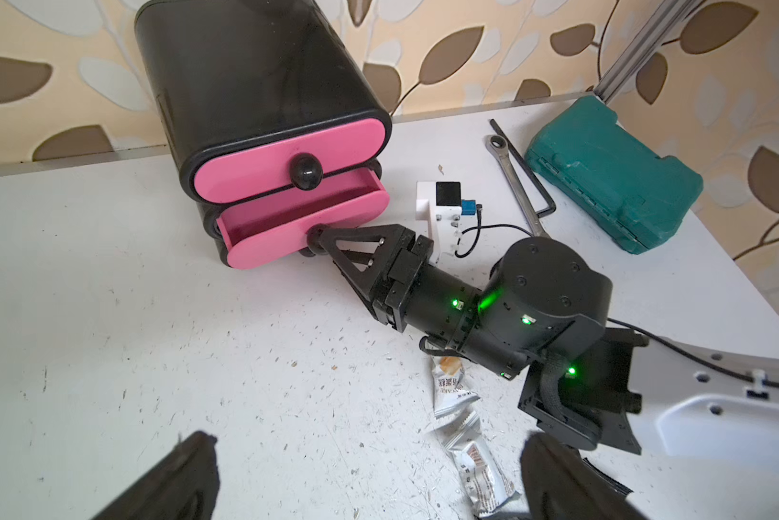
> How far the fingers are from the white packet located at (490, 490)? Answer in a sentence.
Right now, the white packet located at (490, 490) is 30.1 cm from the gripper tips.
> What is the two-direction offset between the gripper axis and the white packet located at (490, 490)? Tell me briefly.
Move 11.8 cm to the right and 24.5 cm down.
